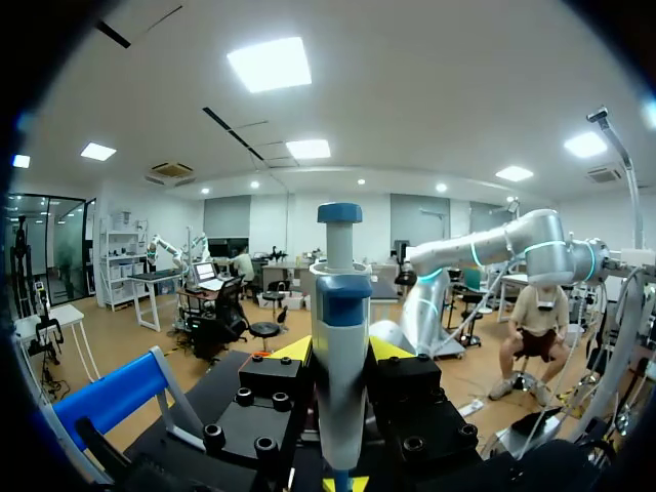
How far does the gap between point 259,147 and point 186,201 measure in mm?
3647

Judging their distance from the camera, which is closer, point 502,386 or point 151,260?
point 502,386

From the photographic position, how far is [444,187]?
4.301m

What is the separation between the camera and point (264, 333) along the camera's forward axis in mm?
1885

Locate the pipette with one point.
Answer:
(340, 309)

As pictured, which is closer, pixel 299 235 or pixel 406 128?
pixel 406 128

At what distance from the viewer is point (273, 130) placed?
7.674ft

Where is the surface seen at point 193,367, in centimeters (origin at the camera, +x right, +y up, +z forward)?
(-144.3, -109.8, 159.5)

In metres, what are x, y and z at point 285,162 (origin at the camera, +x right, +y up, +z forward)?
(-0.942, 1.668, 3.515)

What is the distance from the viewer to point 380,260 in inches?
207.98

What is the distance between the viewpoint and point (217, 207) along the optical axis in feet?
17.034

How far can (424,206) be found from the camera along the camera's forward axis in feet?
17.170

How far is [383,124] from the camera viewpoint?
7.310 feet

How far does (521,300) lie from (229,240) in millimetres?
5968

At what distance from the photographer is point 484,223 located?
511.1cm

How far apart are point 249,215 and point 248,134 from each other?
122.23 inches

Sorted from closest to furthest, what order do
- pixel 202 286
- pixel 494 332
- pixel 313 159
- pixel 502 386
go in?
pixel 502 386 < pixel 202 286 < pixel 494 332 < pixel 313 159

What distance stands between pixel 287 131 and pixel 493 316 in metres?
4.485
